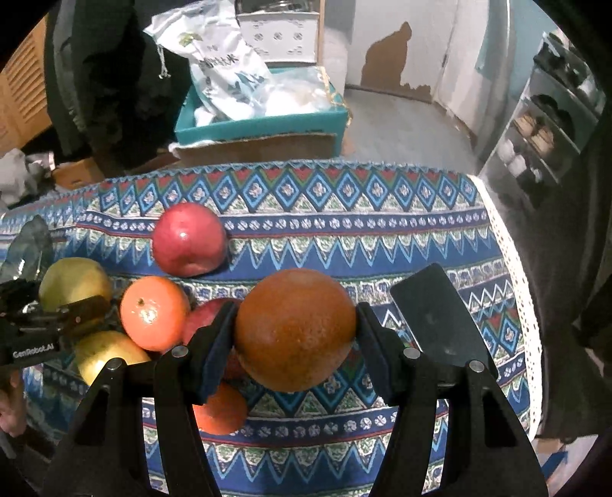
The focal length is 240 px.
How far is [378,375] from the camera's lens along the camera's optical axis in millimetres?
72

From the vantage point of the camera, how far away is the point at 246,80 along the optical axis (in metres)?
0.41

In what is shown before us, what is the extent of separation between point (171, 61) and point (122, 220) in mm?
384

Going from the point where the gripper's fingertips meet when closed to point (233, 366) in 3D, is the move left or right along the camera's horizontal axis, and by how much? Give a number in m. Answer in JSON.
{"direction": "left", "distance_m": 0.044}

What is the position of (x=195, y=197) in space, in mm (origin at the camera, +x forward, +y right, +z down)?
(260, -120, -59)

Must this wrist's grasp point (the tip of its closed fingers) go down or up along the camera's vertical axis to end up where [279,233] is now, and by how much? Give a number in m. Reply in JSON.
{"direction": "up", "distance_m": 0.051}

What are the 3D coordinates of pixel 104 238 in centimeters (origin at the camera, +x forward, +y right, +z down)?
(22.2, -23.7, -1.1)

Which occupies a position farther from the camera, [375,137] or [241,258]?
[375,137]

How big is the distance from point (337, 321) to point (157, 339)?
0.477ft

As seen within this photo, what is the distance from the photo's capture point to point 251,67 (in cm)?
44.4

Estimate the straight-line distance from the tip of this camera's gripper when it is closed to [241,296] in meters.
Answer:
0.11

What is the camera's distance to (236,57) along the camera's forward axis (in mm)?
414

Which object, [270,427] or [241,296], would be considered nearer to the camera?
[270,427]

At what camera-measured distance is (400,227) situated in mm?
256

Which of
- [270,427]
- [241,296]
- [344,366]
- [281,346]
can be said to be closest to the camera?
[281,346]

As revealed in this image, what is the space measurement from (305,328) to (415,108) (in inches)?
65.51

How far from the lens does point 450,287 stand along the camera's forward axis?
211 millimetres

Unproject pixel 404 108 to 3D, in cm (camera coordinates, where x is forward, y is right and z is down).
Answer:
(119.5, 69.2, -88.6)

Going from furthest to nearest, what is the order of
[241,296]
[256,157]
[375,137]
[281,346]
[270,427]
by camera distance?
[375,137] → [256,157] → [241,296] → [270,427] → [281,346]

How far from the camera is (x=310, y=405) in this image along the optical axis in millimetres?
167

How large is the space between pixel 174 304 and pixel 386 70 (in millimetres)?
1702

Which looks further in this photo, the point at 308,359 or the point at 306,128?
the point at 306,128

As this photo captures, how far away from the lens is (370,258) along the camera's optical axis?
9.48 inches

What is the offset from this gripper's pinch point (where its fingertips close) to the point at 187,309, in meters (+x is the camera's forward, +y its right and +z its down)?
(0.048, -0.091, 0.015)

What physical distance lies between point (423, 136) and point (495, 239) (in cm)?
106.9

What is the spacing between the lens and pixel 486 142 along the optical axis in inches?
34.46

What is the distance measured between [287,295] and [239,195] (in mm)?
191
